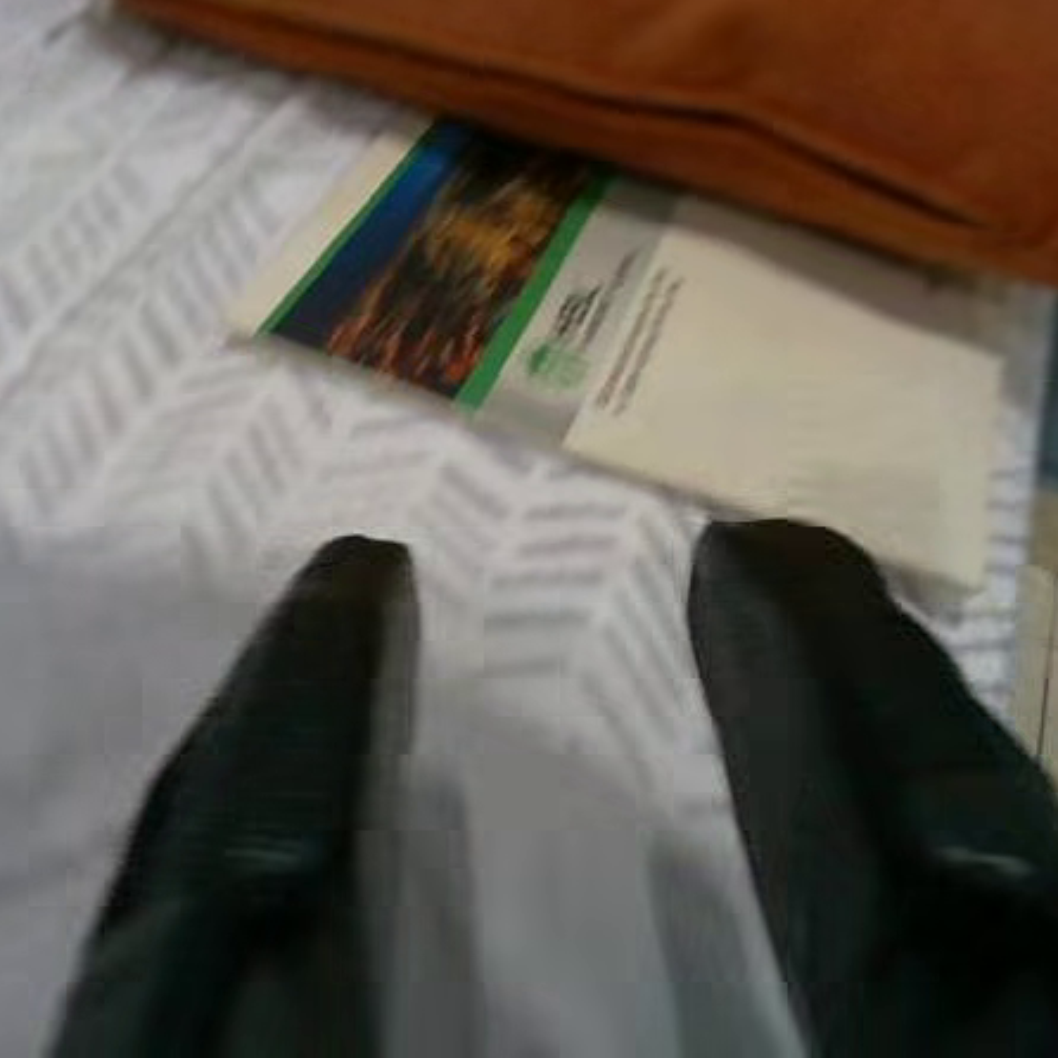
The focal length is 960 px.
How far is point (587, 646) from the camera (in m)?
0.296
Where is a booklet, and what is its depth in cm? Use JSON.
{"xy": [717, 352], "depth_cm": 36.6}
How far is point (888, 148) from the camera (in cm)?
34.0
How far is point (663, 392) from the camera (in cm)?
35.3
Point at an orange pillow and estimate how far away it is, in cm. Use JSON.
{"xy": [945, 91], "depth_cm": 33.2}
